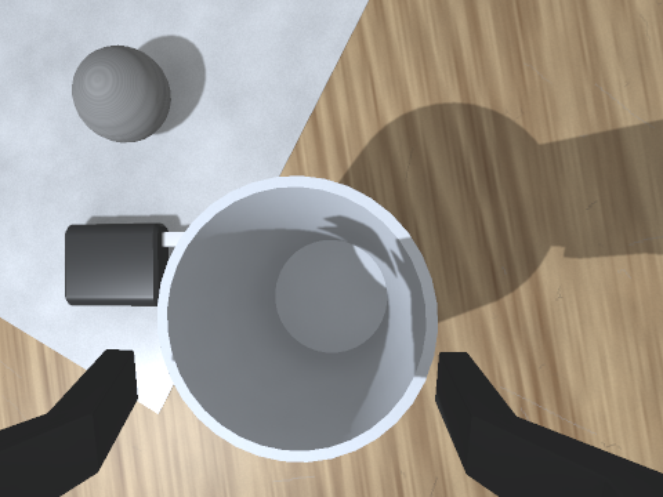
foreground pick, the cup at [297, 319] vs the surface at [203, 214] ... the surface at [203, 214]
the charger at [116, 262] z-depth ... 23.2 cm
3D dist the cup at [297, 319] to the ball at [120, 94] ... 11.6 cm
the ball at [120, 94] depth from viewpoint ... 20.9 cm
estimated depth of the surface at [381, 192] ... 23.4 cm
the surface at [234, 332] depth ... 19.0 cm
